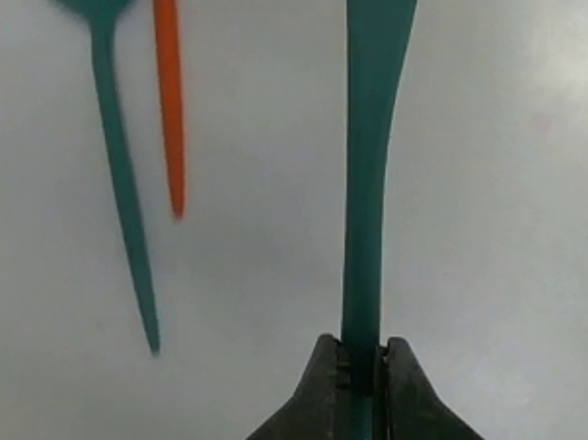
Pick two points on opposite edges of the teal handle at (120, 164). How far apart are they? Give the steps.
True size: about 12.7 cm
Edge pixels: (99, 23), (148, 342)
Apparent size = sqrt((148 - 99)^2 + (342 - 23)^2) = 323 px
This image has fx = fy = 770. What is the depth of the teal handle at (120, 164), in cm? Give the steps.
Depth = focal length * true size / apparent size = 770 * 12.7 / 323 = 30.3 cm
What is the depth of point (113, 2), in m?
0.278
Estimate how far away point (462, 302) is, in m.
0.293
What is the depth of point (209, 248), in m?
0.302
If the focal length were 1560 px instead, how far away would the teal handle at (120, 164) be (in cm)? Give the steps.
Depth = focal length * true size / apparent size = 1560 * 12.7 / 323 = 61.3 cm
